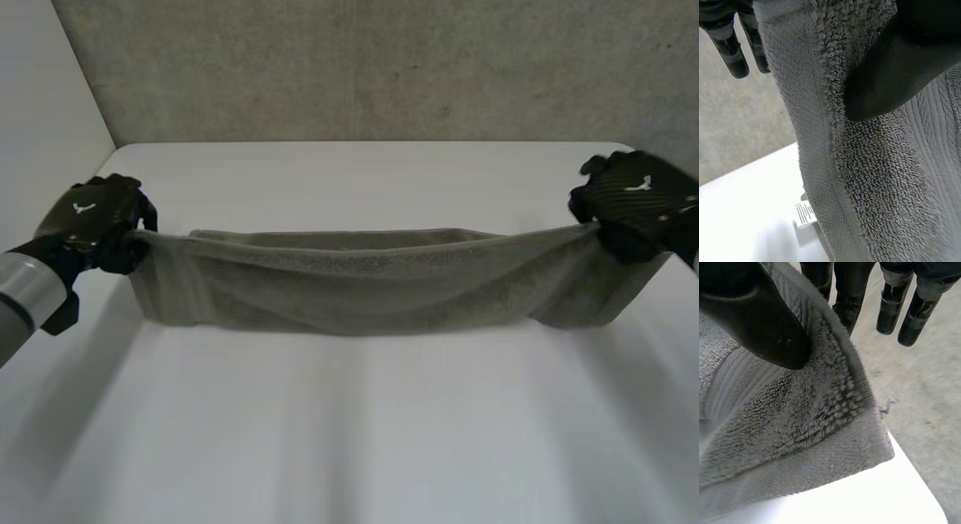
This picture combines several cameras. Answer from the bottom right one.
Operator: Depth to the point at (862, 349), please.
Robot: 68.6 centimetres
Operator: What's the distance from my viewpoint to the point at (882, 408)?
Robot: 66.9 centimetres
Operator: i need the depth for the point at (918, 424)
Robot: 61.8 centimetres
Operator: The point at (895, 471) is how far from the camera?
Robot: 55.3 centimetres
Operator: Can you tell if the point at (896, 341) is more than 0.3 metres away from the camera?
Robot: yes
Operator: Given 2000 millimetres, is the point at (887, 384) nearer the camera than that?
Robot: yes
